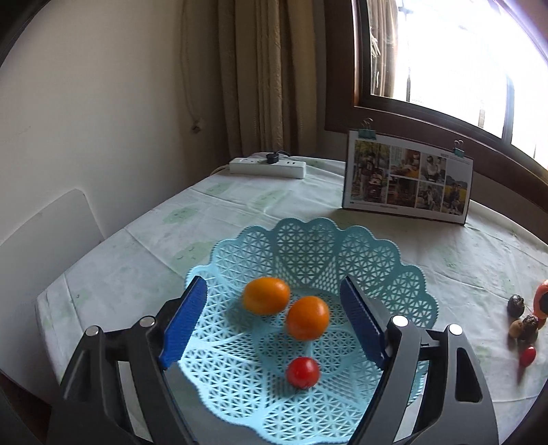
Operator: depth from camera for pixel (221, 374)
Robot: Somewhere near 5.0 inches.
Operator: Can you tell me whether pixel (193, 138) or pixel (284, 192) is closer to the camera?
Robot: Pixel (284, 192), it seems.
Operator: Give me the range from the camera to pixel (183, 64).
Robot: 21.5 inches, roughly.
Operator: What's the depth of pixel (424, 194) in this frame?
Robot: I'd say 12.7 inches.
